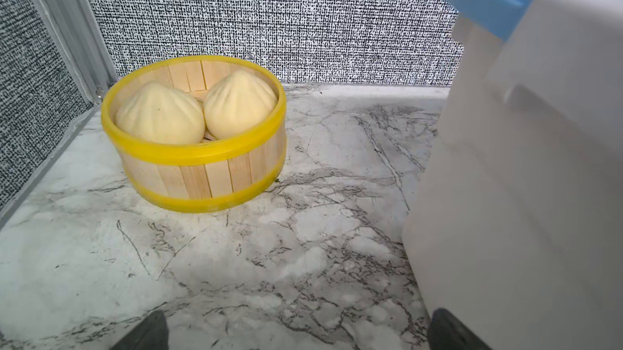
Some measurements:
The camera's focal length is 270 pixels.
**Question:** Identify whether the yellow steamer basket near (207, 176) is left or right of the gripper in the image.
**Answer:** Left.

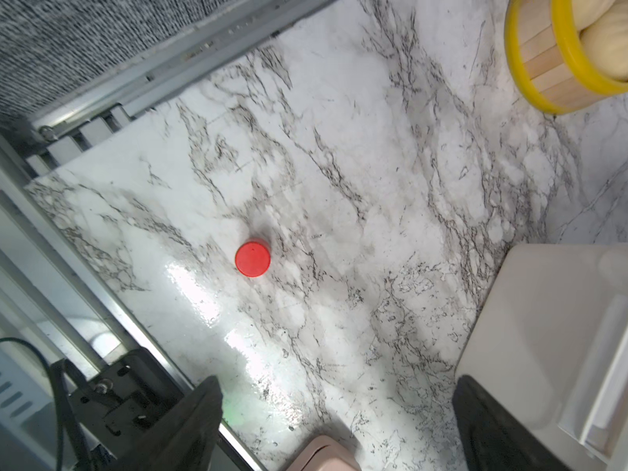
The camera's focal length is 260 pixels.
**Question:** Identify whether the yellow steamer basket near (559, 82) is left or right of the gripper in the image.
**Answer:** Right.

